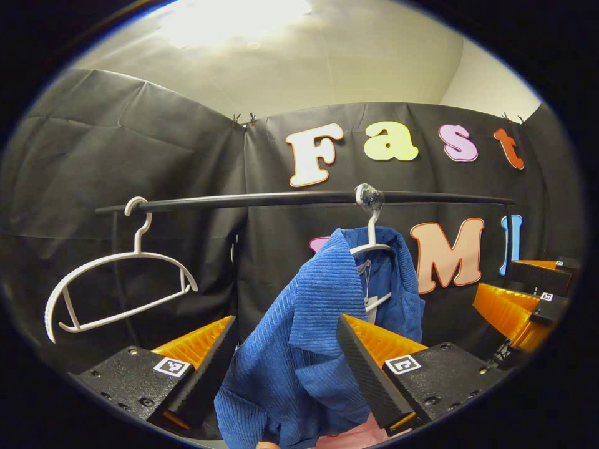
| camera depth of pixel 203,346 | 0.08 meters |
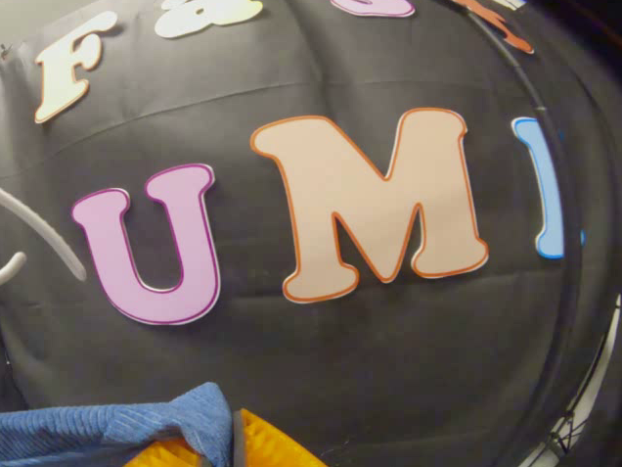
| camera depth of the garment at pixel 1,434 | 0.05 meters |
